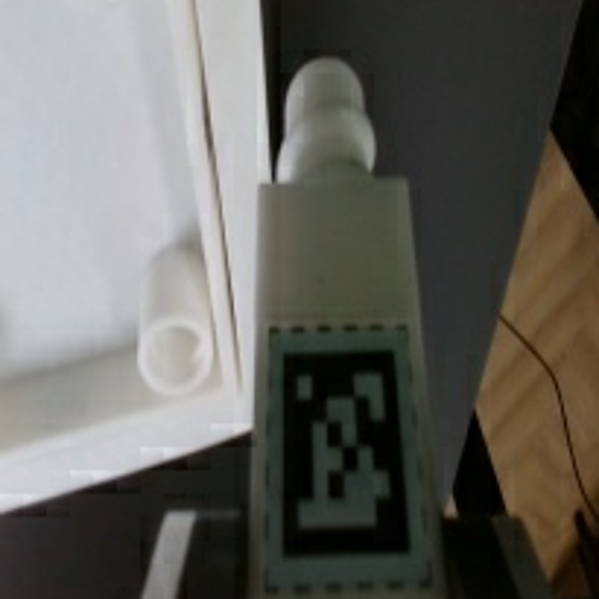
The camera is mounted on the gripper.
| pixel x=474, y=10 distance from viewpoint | 0.20 metres |
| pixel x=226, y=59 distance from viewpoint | 0.16 metres |
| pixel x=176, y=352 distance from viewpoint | 0.22 metres |
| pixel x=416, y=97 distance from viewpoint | 0.22 metres |
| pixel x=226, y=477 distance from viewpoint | 0.32 metres |
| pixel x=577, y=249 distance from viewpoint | 1.43 metres |
